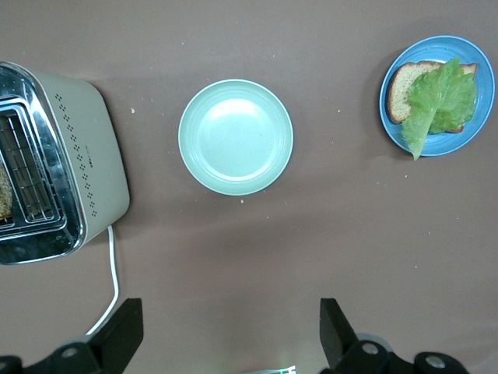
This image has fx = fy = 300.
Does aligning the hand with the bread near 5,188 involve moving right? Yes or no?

No

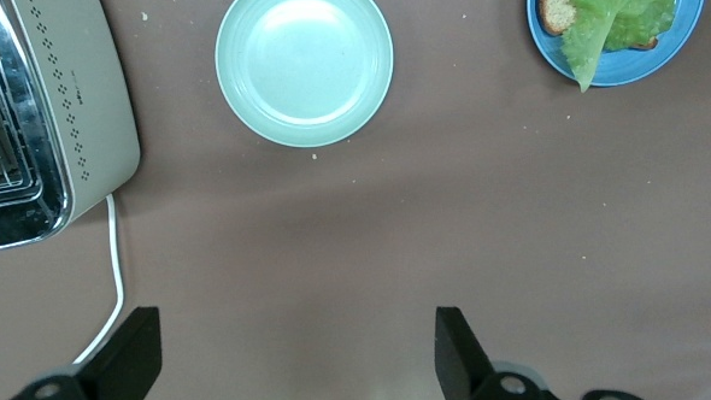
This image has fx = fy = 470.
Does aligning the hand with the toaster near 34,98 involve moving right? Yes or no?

No

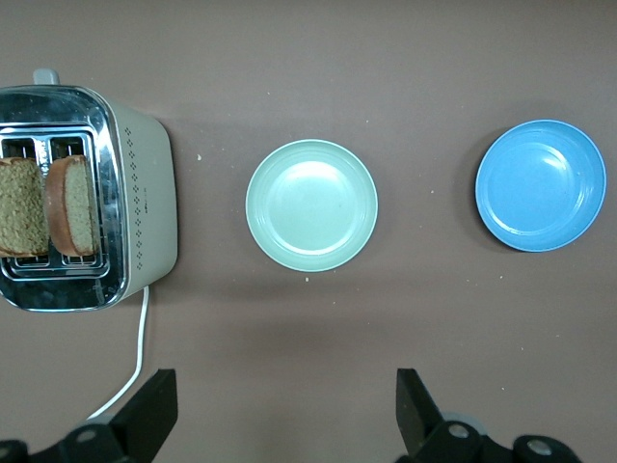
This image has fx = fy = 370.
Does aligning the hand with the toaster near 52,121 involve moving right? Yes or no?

No

